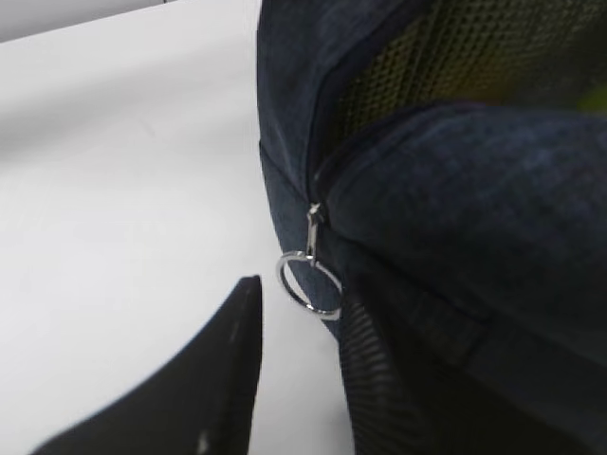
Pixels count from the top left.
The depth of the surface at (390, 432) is 69mm.
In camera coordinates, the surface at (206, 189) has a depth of 339mm.
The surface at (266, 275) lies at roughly 270mm from the camera.
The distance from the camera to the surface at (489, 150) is 80mm.
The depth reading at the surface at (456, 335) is 126mm.
